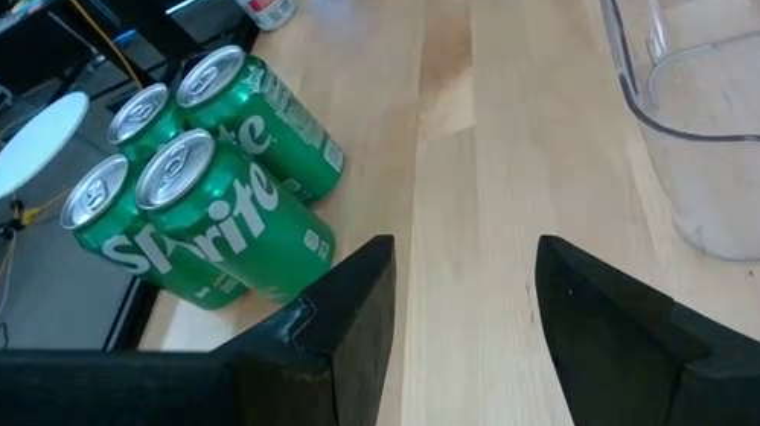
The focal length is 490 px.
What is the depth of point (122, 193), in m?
0.294
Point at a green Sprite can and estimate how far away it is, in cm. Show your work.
Position in the image: (239, 102)
Edges: (192, 68), (341, 172)
Size in the image = √((341 − 192)² + (172 − 68)²) = 182 px
True size ≈ 12.8 cm
Distance from the camera = focal length × true size / size in the image = 490 × 12.8 / 182 = 34.5 cm
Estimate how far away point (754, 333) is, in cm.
20.8
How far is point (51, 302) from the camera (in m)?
2.360
